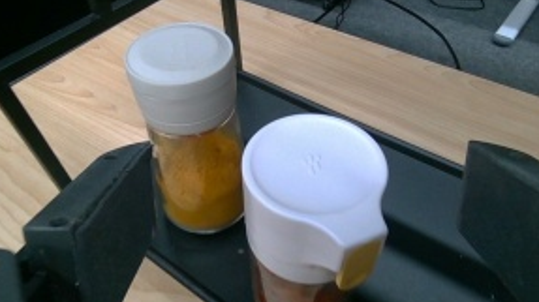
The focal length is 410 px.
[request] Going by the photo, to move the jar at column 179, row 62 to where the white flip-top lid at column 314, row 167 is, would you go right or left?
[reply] Right.
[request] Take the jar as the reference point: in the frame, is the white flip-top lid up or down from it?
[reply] Down.
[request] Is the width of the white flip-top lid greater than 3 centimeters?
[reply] Yep.
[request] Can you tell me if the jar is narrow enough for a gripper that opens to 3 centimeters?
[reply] Nope.
